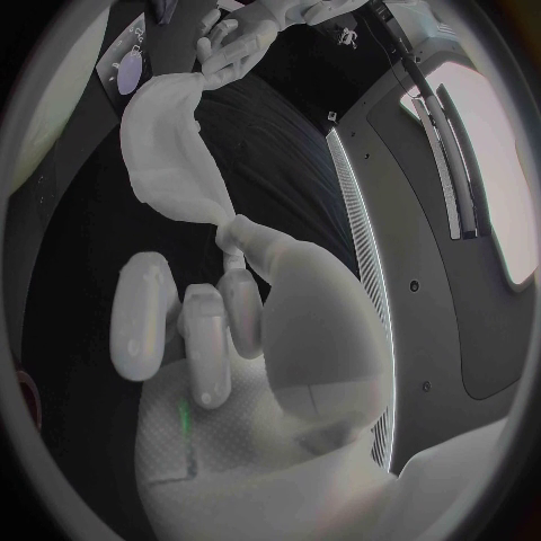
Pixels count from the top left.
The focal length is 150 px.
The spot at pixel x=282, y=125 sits 1287 mm from the camera.
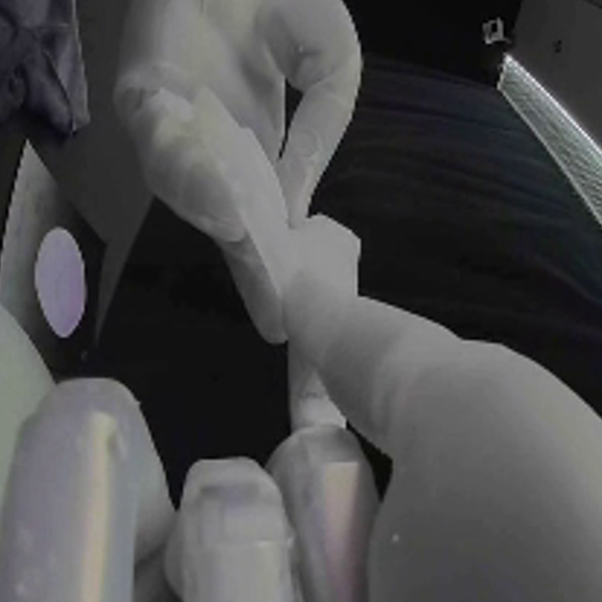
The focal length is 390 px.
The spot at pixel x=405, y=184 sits 1368 mm from the camera.
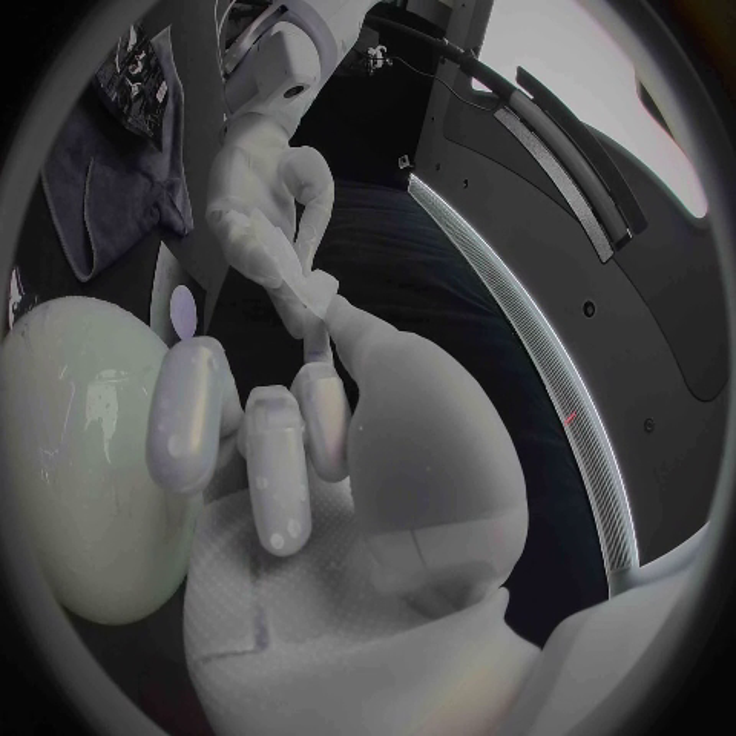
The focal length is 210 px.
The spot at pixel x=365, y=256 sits 1248 mm from the camera.
